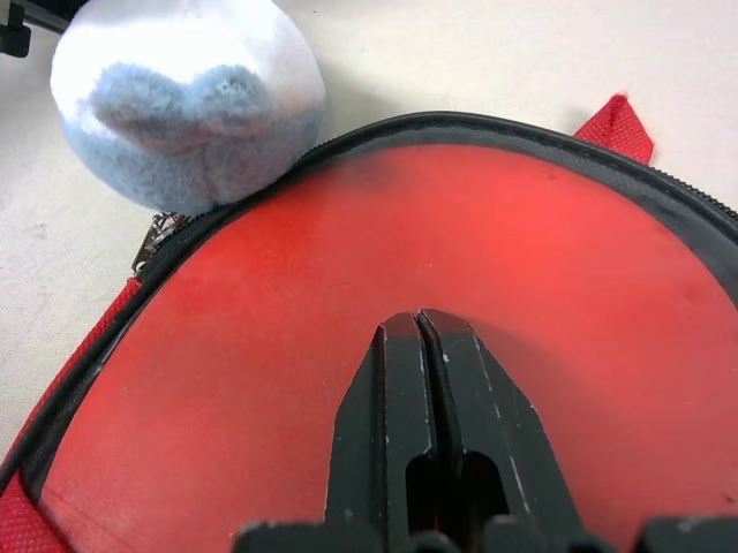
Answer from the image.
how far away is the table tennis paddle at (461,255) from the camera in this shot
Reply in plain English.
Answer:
The table tennis paddle at (461,255) lies at roughly 4.4 inches from the camera.
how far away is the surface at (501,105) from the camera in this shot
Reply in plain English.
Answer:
The surface at (501,105) lies at roughly 6.2 inches from the camera.
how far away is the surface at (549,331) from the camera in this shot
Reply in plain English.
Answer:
The surface at (549,331) lies at roughly 3.9 inches from the camera.
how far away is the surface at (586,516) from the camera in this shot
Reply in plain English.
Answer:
The surface at (586,516) lies at roughly 3.2 inches from the camera.
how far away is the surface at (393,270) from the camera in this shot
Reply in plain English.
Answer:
The surface at (393,270) lies at roughly 4.5 inches from the camera.
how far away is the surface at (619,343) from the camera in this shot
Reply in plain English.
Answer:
The surface at (619,343) lies at roughly 3.8 inches from the camera.
